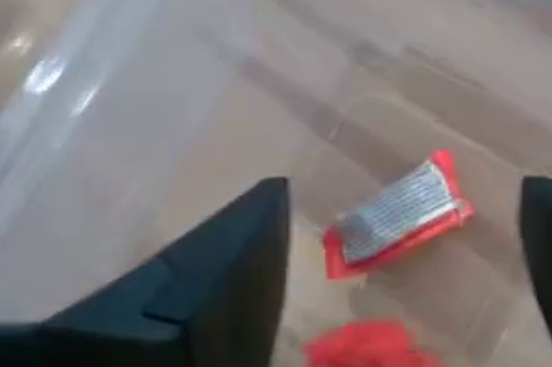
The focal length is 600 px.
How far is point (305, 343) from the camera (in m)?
0.298
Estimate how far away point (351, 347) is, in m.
0.289
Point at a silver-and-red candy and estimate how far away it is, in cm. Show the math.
Position in the image: (397, 214)
Edges: (323, 252), (457, 183)
Apparent size = √((457 - 323)² + (252 - 183)²) = 151 px
Real size ≈ 7.7 cm
Distance = focal length × real size / apparent size = 600 × 7.7 / 151 = 30.6 cm
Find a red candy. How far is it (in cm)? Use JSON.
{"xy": [373, 366], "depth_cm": 28.5}
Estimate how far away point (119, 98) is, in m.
0.346
